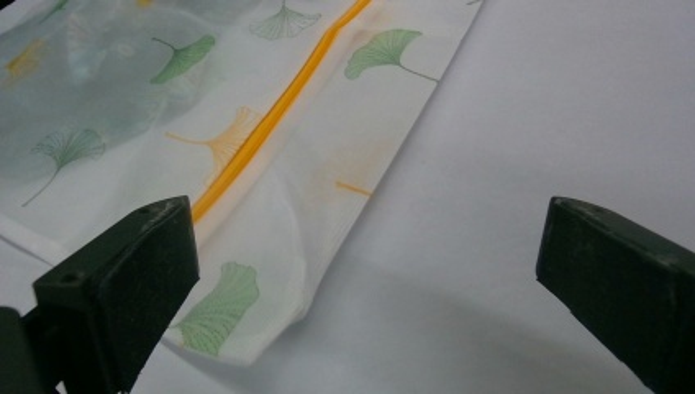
- Tell me if point (376, 238) is nearer to the camera than 80 mm. Yes or no?
- No.
- Let me check the distance from point (251, 240) to point (376, 238). [mm]
- 59 mm.
- is point (251, 240) behind point (341, 325) depth-wise
Yes or no?
- Yes.
- What depth does the camera see point (295, 86) at? [mm]
- 218 mm.
- Range to point (423, 114)? [mm]
- 182 mm.
- How far away from the viewer does point (407, 202) sit? [mm]
- 157 mm.
- Tell me the distance from the viewpoint to point (320, 370). [mm]
- 127 mm.
